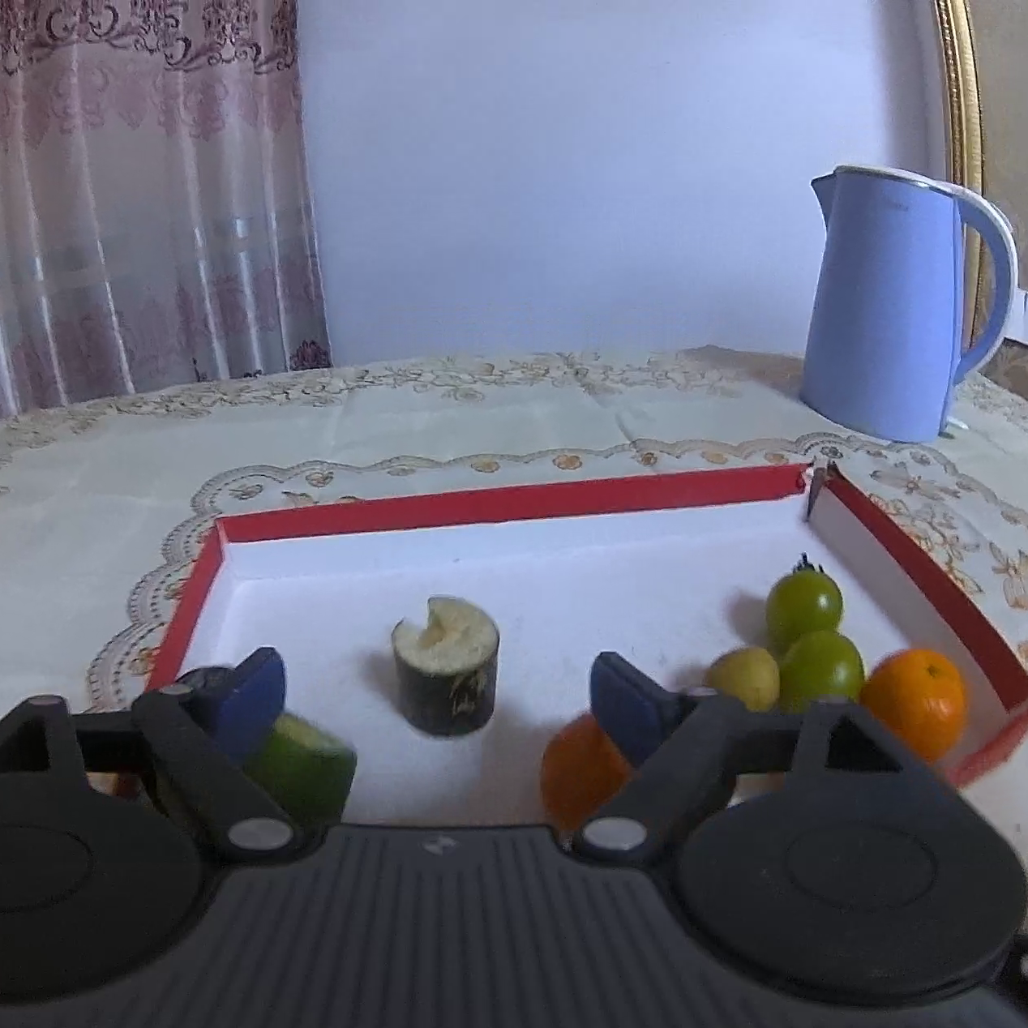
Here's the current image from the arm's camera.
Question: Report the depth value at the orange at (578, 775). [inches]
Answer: Its depth is about 5.7 in.

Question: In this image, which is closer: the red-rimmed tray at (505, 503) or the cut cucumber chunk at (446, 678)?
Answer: the cut cucumber chunk

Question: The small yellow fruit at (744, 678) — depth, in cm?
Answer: Around 17.6 cm.

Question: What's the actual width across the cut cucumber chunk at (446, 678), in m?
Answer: roughly 0.032 m

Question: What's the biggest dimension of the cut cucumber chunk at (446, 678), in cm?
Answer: 4.8 cm, roughly.

